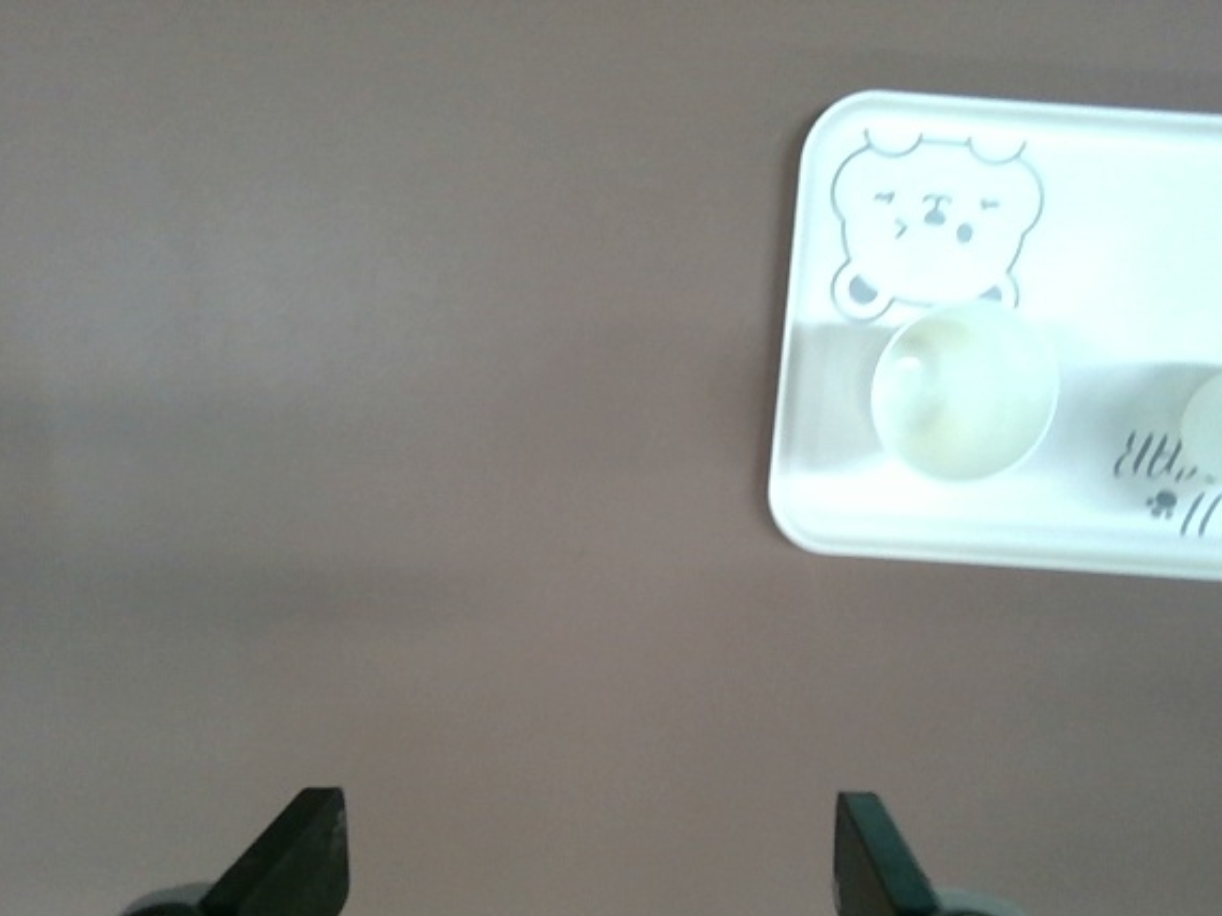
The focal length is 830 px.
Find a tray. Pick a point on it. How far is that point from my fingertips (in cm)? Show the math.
Where the fingertips would meet: pixel (590, 836), depth ~ 16.4 cm
Tray: pixel (1150, 215), depth ~ 40.1 cm
Ahead = object depth - fingertip depth = 40.1 - 16.4 = 23.7 cm
Right of the fingertips ~ 25.8 cm
Down from the fingertips ~ -21.2 cm
Straight-line distance = sqrt(ahead**2 + right**2 + down**2) = sqrt(23.7**2 + 25.8**2 + (-21.2)**2) = 40.9 cm
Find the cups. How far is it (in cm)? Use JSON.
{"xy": [964, 397], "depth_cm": 40.7}
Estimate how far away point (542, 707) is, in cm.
46.0
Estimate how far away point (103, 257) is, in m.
0.42
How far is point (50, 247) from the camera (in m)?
0.42
